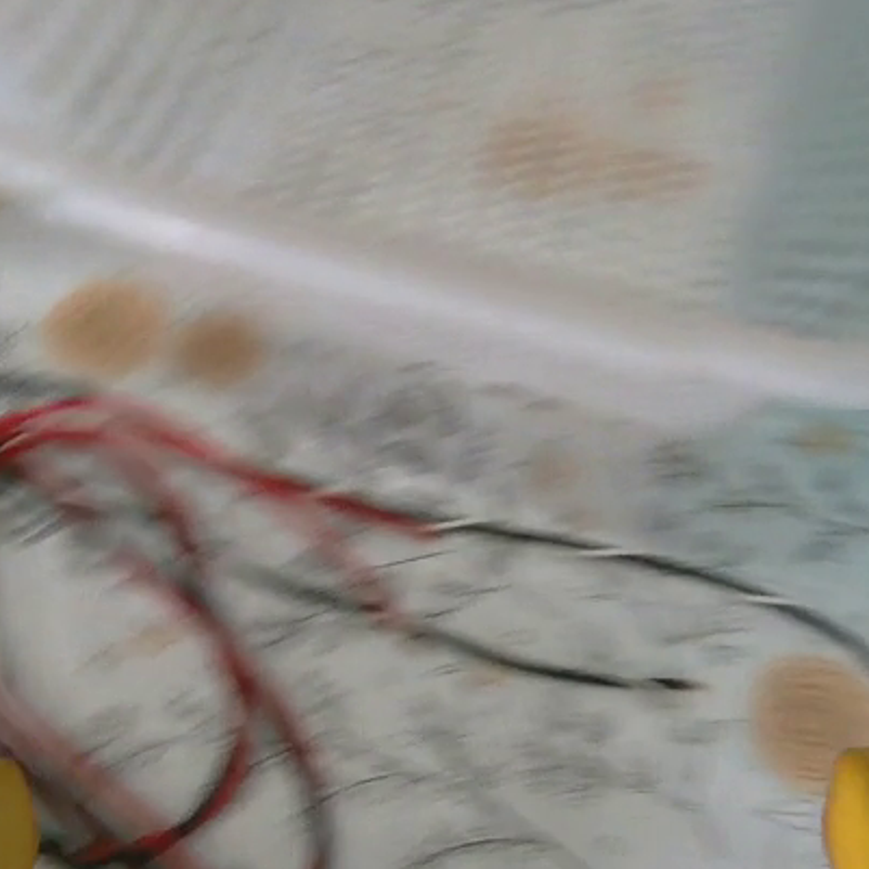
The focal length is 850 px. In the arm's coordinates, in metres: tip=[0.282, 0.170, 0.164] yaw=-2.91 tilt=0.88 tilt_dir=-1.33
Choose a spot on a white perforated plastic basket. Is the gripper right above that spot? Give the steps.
White perforated plastic basket: at (590, 176)
Spot straight below the gripper: (436, 841)
Gap right in the image ≈ 0.063 m
Gap up in the image ≈ 0.222 m
Image right, in the arm's axes = (cos(yaw), sin(yaw)) = (cos(-2.91), sin(-2.91)) = (-0.973, -0.230)
Image up, in the arm's axes = (-sin(yaw), cos(yaw)) = (0.230, -0.973)
Move = gap right × image right + gap up × image up = 0.063 × (-0.973, -0.230) + 0.222 × (0.230, -0.973) = (-0.010, -0.230) m
Goal = tip + move = (0.282, 0.170) + (-0.010, -0.230) = (0.272, -0.060) m
Length of the move = √((-0.010)² + (-0.230)²) = 0.230 m
Lined up (within 0.02 m)? 0.230 ≥ 0.02, so no
